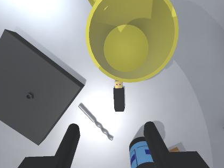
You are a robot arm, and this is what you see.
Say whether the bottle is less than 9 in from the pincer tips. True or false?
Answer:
true
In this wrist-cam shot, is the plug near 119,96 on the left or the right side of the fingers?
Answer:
right
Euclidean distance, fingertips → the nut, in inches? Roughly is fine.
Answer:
7
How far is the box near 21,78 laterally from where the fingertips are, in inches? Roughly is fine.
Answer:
5 to the left
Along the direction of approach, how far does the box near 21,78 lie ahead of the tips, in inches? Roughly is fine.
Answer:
4
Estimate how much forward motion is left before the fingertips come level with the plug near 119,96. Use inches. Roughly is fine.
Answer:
4
